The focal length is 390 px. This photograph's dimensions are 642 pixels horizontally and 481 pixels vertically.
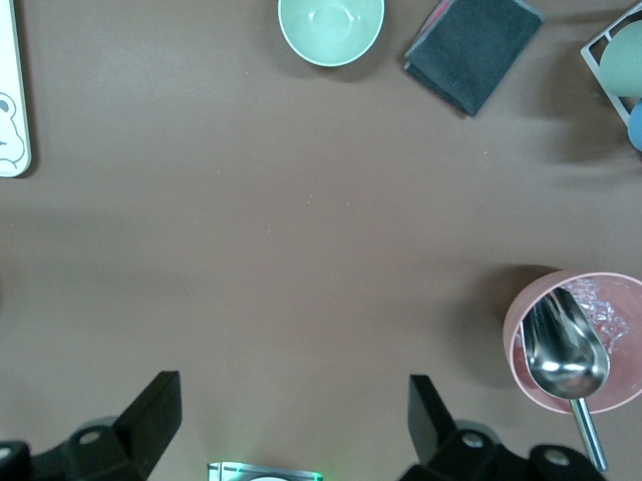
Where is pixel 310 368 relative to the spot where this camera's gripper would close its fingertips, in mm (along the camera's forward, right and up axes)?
(440, -10, -137)

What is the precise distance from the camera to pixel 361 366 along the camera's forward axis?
0.599 m

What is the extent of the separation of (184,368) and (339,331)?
0.834 ft

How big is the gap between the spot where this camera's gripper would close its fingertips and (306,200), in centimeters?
39.5

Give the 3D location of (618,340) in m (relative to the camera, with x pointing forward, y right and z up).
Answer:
(0.528, 0.405, -0.135)

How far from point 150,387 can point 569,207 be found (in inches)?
22.47

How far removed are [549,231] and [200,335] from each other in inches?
20.98

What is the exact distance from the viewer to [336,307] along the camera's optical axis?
22.73 inches

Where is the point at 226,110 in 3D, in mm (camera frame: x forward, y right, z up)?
(516, -130, 175)

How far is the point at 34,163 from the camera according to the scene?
54.2 cm

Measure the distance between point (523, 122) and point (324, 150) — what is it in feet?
0.865

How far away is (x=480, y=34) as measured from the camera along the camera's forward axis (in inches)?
18.41

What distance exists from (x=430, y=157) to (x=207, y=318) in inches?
15.76

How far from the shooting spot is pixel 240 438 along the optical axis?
0.639 m

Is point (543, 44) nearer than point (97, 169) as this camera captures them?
Yes

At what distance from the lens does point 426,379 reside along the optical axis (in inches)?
5.50

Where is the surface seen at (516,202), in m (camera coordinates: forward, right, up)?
(0.532, 0.265, 0.054)

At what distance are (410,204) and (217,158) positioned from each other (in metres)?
0.274

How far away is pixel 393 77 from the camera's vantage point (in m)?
0.499

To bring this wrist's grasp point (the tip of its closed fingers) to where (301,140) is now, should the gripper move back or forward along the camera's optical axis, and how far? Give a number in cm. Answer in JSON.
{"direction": "forward", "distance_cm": 35.8}

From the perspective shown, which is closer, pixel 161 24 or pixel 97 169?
pixel 161 24

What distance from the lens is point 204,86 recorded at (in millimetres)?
510

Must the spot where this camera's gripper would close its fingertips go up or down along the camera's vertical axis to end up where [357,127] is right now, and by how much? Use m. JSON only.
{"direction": "up", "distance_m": 0.212}

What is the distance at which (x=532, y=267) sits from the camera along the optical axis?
0.552 meters
